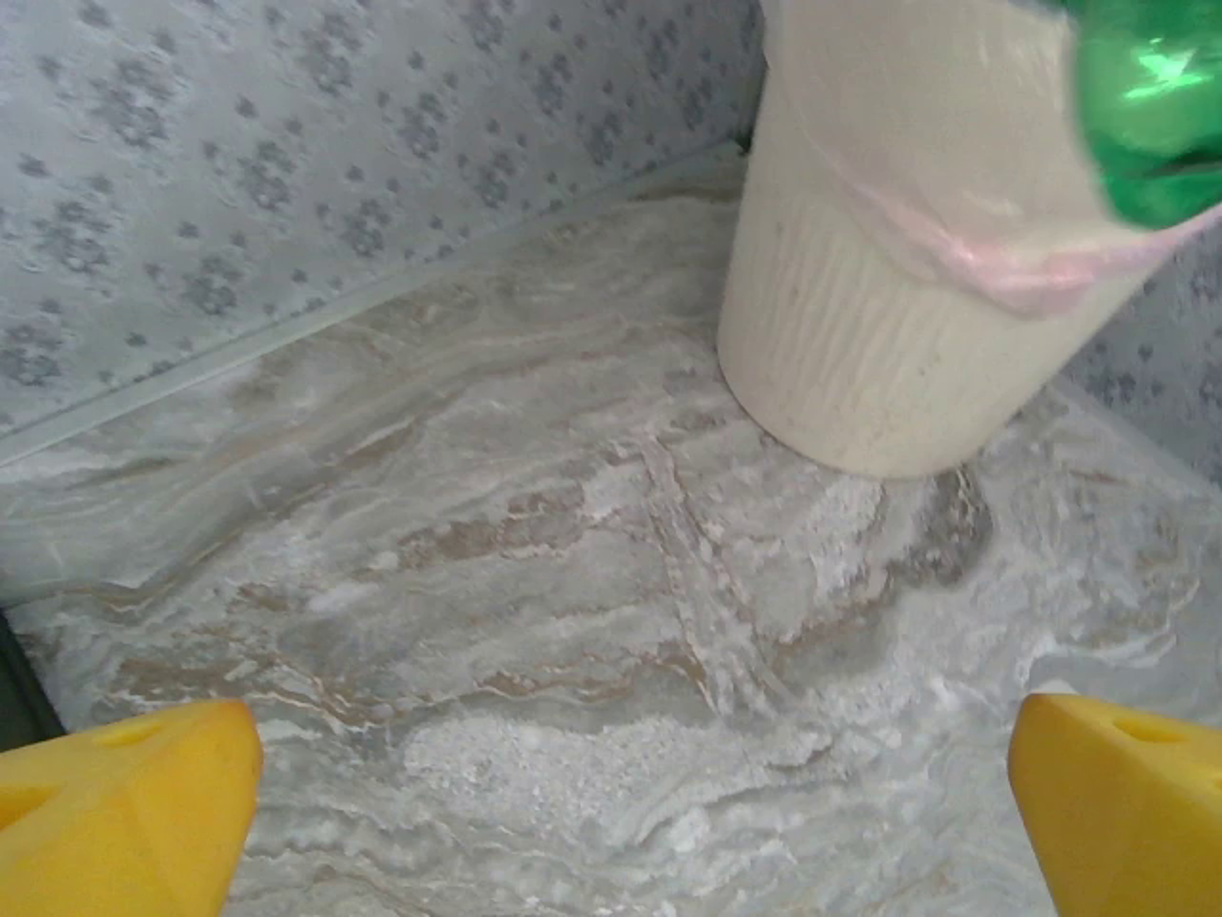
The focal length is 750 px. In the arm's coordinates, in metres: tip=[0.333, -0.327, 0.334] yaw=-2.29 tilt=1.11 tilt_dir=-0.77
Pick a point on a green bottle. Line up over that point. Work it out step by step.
Green bottle: at (1148, 52)
Going straight down, the gripper lands: below the image
Error right in the image ~ 0.181 m
Error up in the image ~ 0.242 m
Image right, in the arm's axes = (cos(yaw), sin(yaw)) = (cos(-2.29), sin(-2.29)) = (-0.659, -0.752)
Image up, in the arm's axes = (-sin(yaw), cos(yaw)) = (0.752, -0.659)
Move = error right * image right + error up * image up = 0.181 * (-0.659, -0.752) + 0.242 * (0.752, -0.659) = (0.063, -0.296) m
Goal = tip + move = (0.333, -0.327) + (0.063, -0.296) = (0.396, -0.623) m
Distance to move = sqrt(0.063**2 + (-0.296)**2) = 0.303 m
Lined up to begin with (within 0.02 m)? 0.303 >= 0.02, so no
